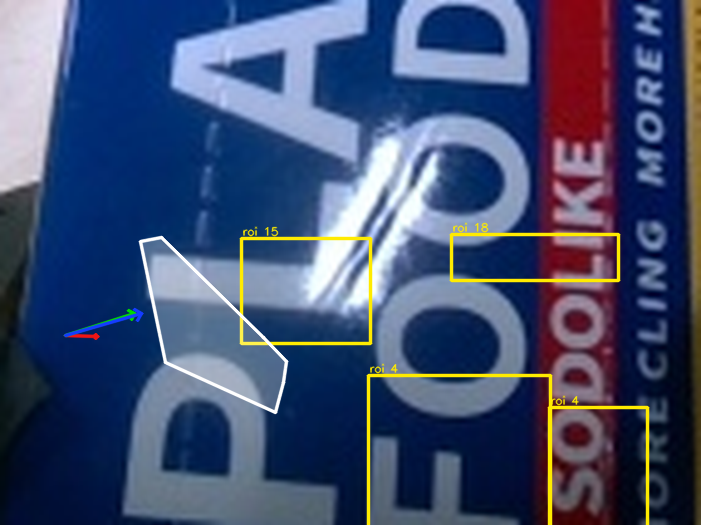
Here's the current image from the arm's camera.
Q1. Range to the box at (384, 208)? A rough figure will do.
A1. About 83 millimetres

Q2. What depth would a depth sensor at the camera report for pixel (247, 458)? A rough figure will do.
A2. About 79 millimetres

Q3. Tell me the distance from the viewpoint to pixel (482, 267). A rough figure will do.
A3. About 83 millimetres

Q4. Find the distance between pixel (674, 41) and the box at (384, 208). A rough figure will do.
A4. About 28 millimetres

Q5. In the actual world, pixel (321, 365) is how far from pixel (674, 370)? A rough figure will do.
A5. About 26 millimetres

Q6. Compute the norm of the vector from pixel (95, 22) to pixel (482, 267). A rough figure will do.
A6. About 37 millimetres

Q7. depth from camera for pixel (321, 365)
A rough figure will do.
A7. About 81 millimetres

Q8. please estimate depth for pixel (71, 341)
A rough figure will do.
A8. About 80 millimetres

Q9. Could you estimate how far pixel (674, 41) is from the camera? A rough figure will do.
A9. About 88 millimetres

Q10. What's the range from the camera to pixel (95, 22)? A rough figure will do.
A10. About 85 millimetres

